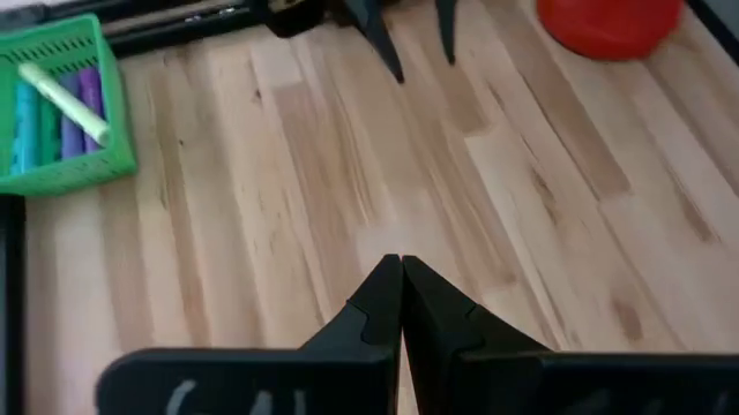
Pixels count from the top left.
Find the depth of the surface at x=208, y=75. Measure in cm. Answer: approximately 38.8 cm
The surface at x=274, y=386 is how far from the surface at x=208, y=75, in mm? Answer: approximately 420 mm
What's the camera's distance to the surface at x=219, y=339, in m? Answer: approximately 0.299 m
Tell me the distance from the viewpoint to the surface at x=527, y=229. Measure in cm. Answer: approximately 33.4 cm
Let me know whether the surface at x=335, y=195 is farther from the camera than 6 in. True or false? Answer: true
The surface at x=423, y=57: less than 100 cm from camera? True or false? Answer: true
